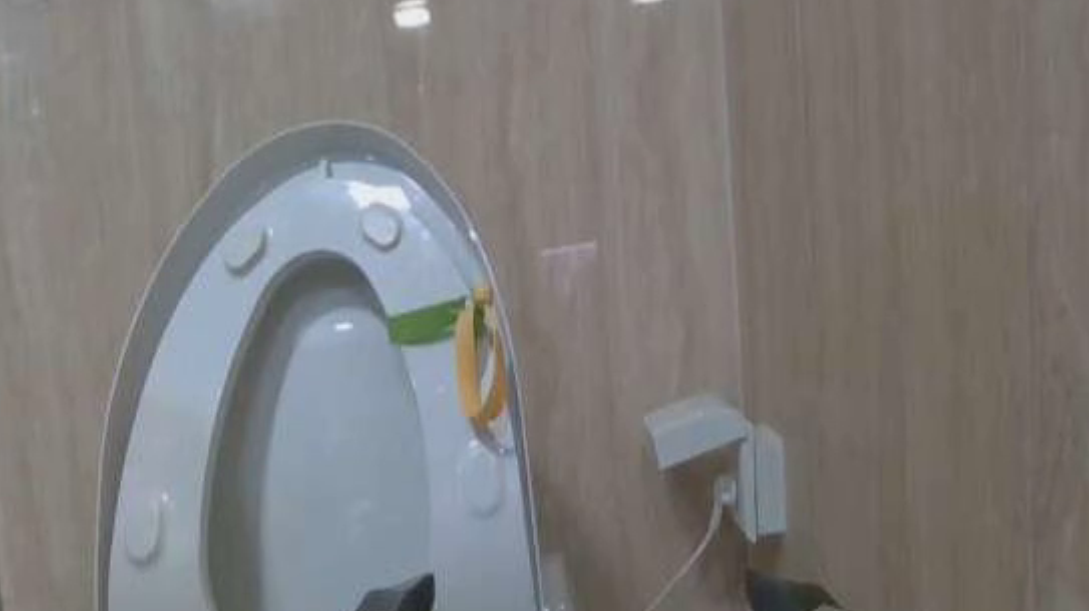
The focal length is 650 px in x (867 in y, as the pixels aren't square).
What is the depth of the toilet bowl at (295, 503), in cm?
57.5
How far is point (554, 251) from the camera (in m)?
0.914
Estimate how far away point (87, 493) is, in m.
0.899
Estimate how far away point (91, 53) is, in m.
0.876
